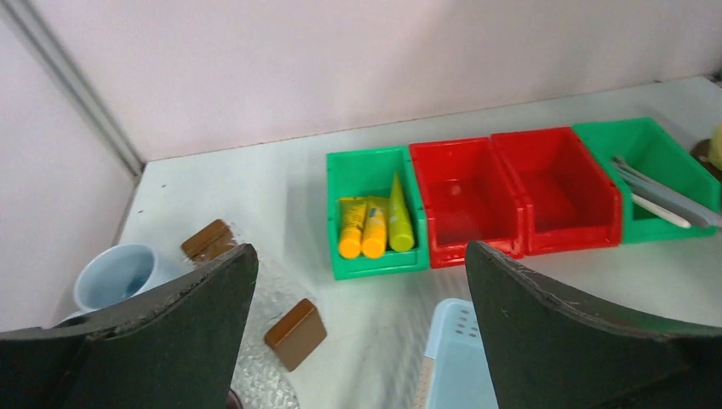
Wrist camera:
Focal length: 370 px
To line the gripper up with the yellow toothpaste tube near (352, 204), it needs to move 15 millimeters to the left.
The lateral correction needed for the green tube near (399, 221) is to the right.
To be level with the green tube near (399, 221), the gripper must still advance 199 millimeters.
